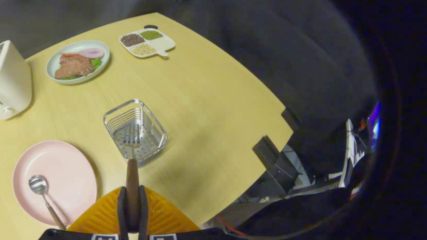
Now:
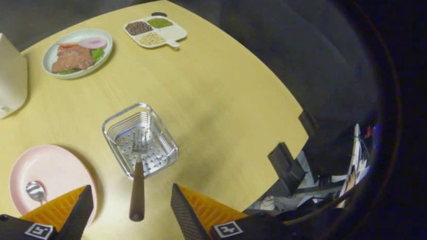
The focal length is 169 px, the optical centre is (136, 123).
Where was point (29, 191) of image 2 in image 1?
[31, 185]
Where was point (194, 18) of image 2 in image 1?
[183, 30]
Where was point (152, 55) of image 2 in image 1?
[144, 64]
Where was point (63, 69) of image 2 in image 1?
[65, 75]
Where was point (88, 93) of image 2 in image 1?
[88, 97]
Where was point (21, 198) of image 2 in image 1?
[23, 192]
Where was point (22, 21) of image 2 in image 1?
[26, 30]
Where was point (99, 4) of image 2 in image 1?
[96, 17]
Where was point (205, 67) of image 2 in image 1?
[192, 73]
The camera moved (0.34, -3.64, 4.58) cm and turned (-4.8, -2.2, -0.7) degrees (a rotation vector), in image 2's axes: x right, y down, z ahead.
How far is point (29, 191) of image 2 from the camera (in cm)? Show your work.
Same point in image 1: (31, 185)
Lens distortion: too large to triangulate
Depth by eye ≈ 27.1 cm
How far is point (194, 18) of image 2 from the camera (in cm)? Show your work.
Same point in image 1: (183, 30)
Lens distortion: too large to triangulate
Depth by eye ≈ 49.6 cm
